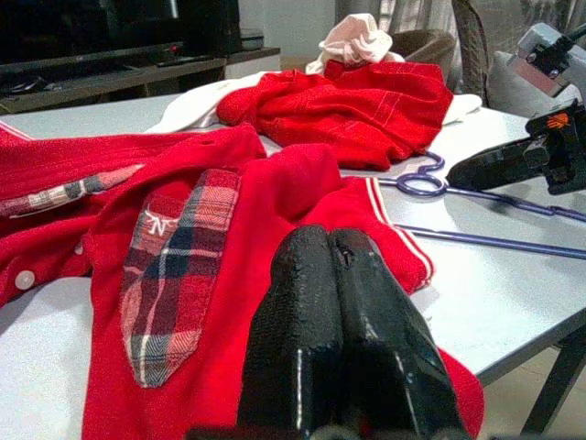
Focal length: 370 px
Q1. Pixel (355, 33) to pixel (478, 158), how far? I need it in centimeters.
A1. roughly 31.2 centimetres

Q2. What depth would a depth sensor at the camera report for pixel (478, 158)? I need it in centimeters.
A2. 31.0 centimetres from the camera.

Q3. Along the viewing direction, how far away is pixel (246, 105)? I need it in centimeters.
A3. Looks like 49.2 centimetres.

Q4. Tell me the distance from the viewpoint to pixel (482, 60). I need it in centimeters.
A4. About 100.2 centimetres.

